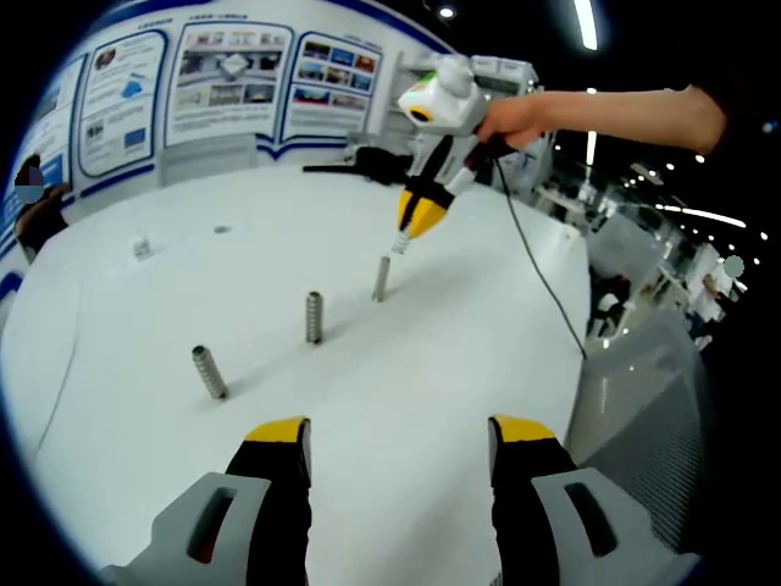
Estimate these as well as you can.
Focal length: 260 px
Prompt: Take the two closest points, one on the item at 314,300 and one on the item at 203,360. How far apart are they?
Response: 4 in

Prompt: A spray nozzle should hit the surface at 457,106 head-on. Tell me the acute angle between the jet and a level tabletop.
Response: 9 deg

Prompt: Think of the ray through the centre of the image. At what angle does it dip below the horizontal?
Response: 35 deg

